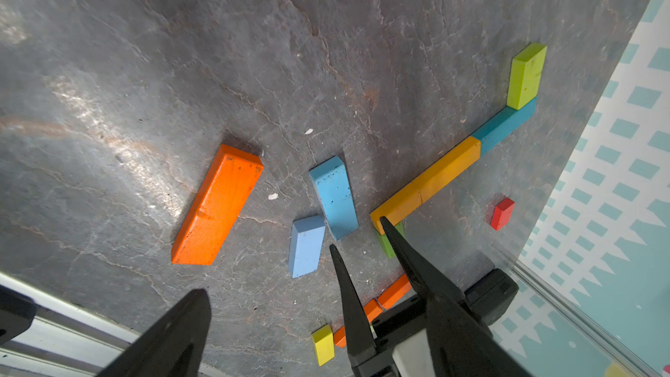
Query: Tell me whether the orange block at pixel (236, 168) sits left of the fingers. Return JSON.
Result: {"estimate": true}
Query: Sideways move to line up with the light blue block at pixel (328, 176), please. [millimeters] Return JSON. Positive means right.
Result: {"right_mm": 11}
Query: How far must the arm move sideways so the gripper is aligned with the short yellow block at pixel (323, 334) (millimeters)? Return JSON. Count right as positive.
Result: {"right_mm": 12}
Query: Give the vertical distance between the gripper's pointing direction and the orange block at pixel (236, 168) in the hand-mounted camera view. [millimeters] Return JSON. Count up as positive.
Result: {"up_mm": 11}
